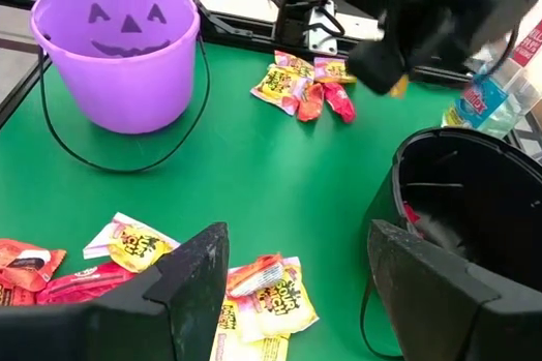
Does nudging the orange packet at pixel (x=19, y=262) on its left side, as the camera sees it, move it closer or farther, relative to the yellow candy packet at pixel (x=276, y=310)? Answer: closer
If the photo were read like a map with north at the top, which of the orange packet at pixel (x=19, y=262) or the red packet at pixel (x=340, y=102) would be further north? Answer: the red packet
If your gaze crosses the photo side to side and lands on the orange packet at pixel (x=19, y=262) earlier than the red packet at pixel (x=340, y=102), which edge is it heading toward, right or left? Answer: right
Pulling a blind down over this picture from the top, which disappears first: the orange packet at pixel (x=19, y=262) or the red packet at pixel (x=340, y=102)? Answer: the red packet
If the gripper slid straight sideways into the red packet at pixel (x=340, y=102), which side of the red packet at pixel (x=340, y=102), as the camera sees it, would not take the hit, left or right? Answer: right
